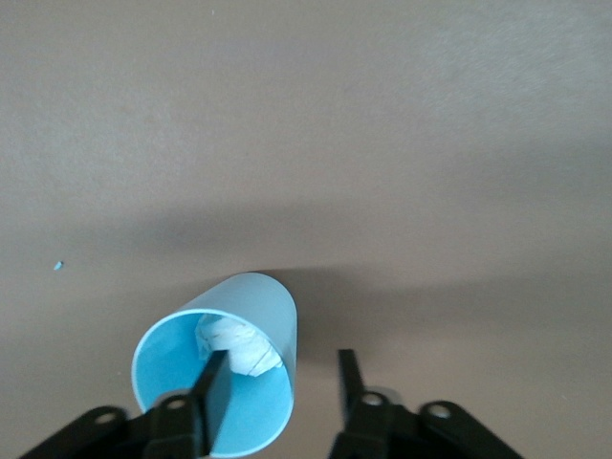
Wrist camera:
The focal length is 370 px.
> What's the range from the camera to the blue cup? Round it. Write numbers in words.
seven inches
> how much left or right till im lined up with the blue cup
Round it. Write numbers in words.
left: two inches
